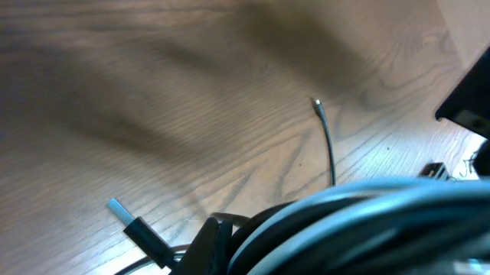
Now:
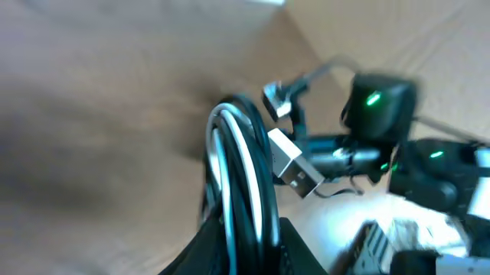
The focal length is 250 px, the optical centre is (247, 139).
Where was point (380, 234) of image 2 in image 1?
[447, 179]
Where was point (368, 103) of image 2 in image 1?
moved
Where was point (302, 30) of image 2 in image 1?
out of view
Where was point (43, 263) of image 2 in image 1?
[52, 201]
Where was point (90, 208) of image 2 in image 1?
[103, 136]
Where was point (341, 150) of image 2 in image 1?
out of view
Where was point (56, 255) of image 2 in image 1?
[67, 193]
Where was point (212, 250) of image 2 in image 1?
on the gripper
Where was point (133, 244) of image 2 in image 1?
[161, 181]
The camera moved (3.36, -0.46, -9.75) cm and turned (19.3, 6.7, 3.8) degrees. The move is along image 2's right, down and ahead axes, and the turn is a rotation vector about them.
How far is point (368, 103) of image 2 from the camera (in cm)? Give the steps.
Same point in image 1: it moved, so can't triangulate
Depth by eye ≈ 25.3 cm
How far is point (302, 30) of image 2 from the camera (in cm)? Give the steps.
Same point in image 1: out of view, so can't triangulate
Depth by eye ≈ 92.5 cm
